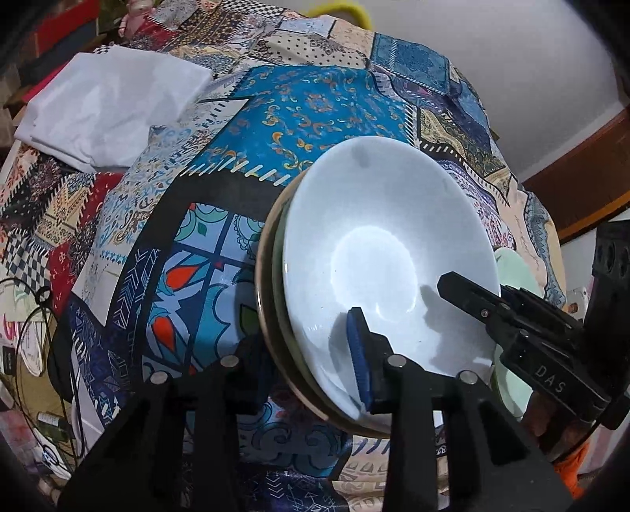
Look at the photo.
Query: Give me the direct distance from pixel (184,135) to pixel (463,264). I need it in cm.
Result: Approx. 28.4 cm.
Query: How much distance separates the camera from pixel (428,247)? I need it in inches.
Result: Approx. 6.0 in.
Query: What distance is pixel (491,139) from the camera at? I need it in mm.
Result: Approx. 493 mm.
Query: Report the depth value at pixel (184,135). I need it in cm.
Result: Approx. 20.9 cm.
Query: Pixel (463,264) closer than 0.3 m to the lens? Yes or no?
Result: Yes.
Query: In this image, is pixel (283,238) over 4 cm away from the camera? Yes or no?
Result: Yes.
